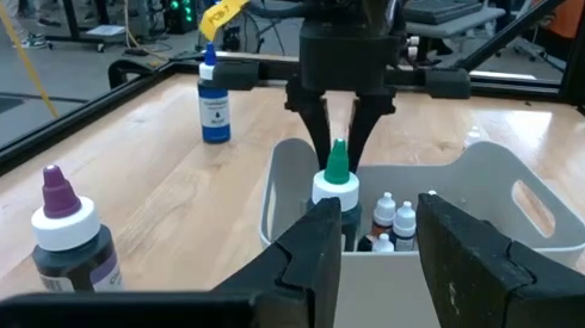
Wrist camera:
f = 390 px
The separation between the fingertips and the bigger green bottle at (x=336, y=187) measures 13.8 centimeters.
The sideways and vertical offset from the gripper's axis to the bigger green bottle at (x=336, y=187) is 1.3 centimeters left and 5.9 centimeters down.
